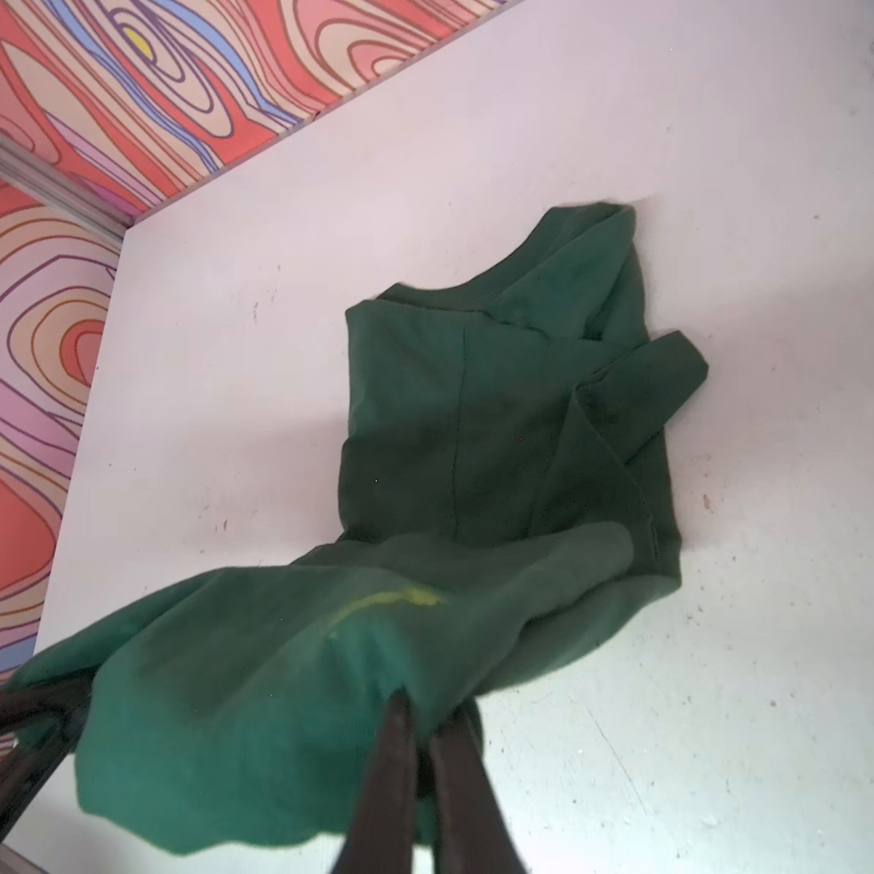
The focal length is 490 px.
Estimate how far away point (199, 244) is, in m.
0.60
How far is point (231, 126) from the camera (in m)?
0.59
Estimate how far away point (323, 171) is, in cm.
50.7
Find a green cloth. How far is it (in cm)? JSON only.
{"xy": [480, 478], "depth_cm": 32.6}
